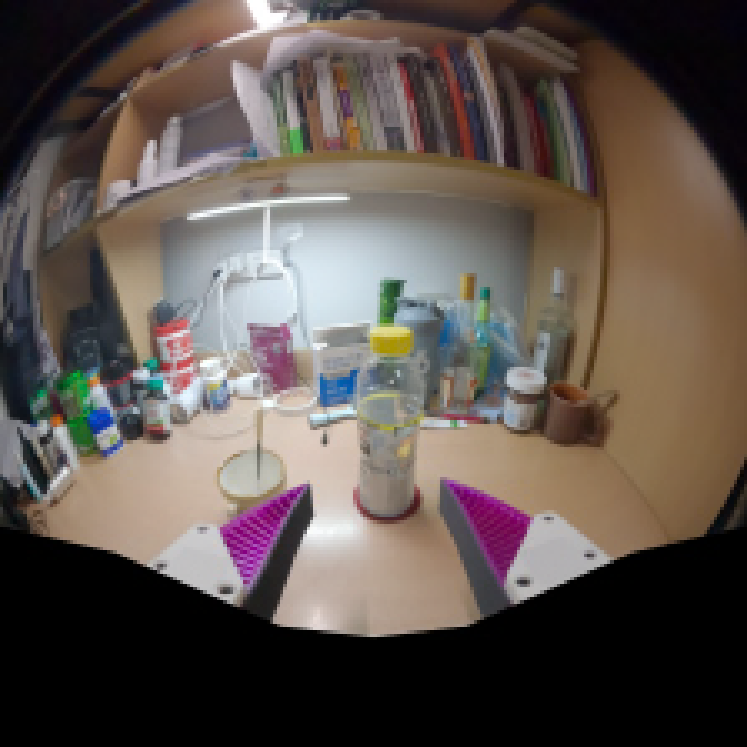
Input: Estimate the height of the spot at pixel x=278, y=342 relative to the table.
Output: 127 millimeters
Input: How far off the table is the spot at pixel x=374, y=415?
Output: 167 millimeters
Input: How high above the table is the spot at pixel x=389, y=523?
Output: 0 millimeters
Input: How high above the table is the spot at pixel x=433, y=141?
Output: 525 millimeters
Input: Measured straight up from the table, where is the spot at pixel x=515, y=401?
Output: 70 millimeters
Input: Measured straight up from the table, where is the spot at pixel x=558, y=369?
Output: 110 millimeters
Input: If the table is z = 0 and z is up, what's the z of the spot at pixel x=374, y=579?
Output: 0 millimeters
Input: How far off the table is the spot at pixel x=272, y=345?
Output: 120 millimeters
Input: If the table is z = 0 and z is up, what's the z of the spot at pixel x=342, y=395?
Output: 24 millimeters
